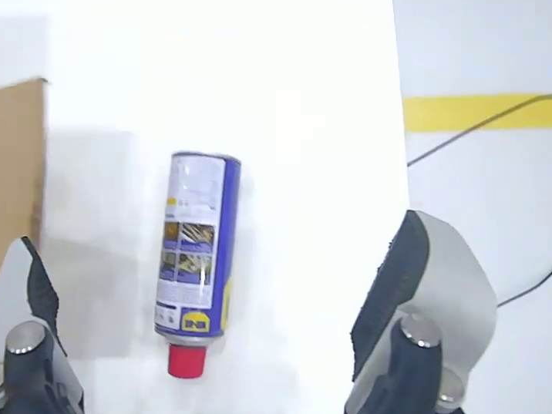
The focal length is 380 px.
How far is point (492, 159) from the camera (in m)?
0.929
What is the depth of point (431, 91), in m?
0.965
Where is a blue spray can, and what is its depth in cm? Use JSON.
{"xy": [196, 257], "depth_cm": 31.2}
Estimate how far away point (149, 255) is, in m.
0.374
